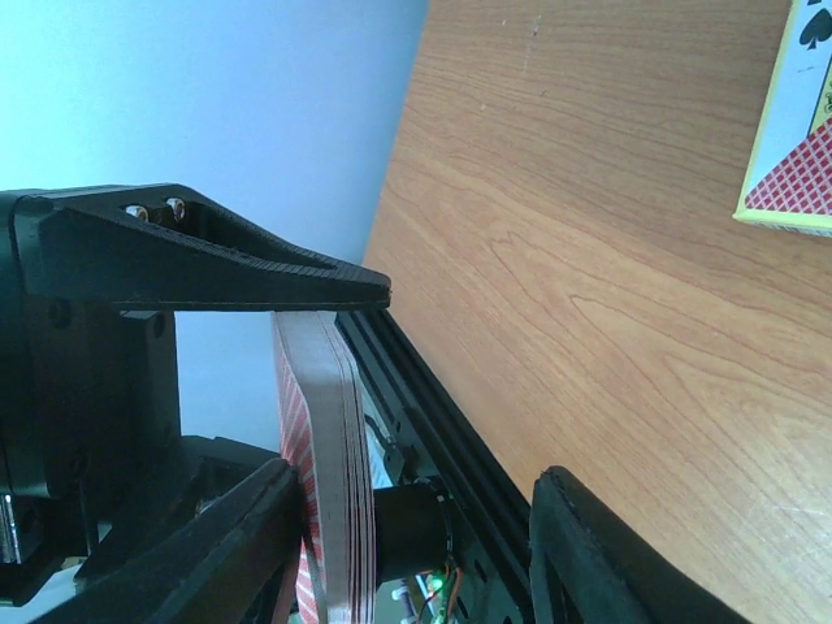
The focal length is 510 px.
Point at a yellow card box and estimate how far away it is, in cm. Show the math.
Position in the image: (787, 187)
Edges: (783, 37), (783, 228)
Size in pixels = 228 - 37 = 191 px
Actual size ≈ 6.5 cm
Depth = focal length * actual size / size in pixels = 510 * 6.5 / 191 = 17.4 cm
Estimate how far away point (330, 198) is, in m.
0.537
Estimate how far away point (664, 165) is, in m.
0.232
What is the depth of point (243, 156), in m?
0.482
